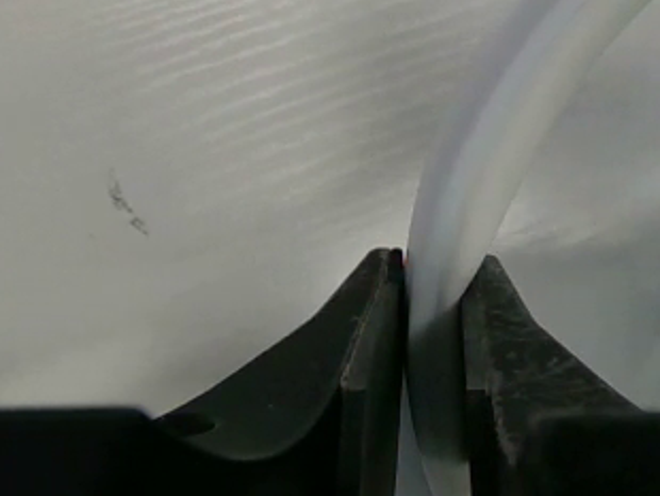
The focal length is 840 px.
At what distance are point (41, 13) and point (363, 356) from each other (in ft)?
0.43

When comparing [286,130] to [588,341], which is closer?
[286,130]

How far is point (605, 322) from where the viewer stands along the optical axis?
23.9cm

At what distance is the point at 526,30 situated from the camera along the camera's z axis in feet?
0.37

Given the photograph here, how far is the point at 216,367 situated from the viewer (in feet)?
0.70

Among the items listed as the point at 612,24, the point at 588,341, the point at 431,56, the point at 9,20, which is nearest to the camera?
the point at 612,24

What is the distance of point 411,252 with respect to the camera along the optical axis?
0.13m

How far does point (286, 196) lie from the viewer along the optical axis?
0.690 ft

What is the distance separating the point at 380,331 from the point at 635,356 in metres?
0.16

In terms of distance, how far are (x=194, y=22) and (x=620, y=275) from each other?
0.452 feet

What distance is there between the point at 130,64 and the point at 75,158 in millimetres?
24

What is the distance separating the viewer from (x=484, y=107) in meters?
0.12

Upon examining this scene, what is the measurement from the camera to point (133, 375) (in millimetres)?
208

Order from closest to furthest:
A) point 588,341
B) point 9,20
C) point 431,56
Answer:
point 9,20, point 431,56, point 588,341

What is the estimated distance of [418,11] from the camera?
0.21 m

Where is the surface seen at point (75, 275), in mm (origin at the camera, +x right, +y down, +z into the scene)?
(-57, 6, 202)

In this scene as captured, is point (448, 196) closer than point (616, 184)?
Yes

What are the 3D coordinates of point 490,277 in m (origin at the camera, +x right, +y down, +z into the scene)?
(0.024, 0.005, 0.125)

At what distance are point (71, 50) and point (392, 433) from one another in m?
0.12

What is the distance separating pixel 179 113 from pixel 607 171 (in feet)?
0.39

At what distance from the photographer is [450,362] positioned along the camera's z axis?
0.12 meters

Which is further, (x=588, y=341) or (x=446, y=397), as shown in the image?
(x=588, y=341)

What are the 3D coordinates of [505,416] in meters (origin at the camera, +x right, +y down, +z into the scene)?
(0.016, 0.015, 0.075)
